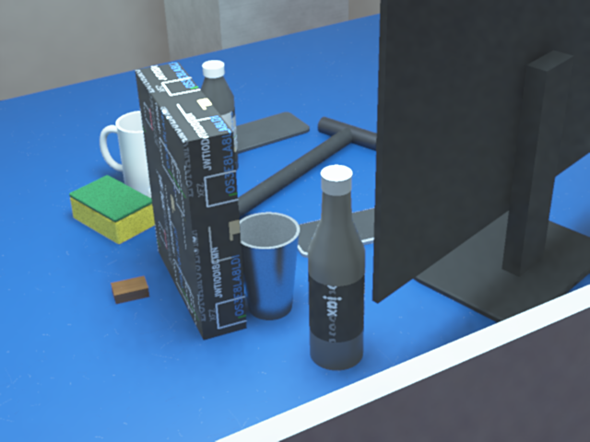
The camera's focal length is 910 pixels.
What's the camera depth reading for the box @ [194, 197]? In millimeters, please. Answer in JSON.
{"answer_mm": 939}

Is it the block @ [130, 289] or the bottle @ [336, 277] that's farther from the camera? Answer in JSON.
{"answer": "block"}

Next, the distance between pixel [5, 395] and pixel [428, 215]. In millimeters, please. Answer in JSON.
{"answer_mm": 488}

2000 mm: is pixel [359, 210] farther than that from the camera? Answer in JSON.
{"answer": false}

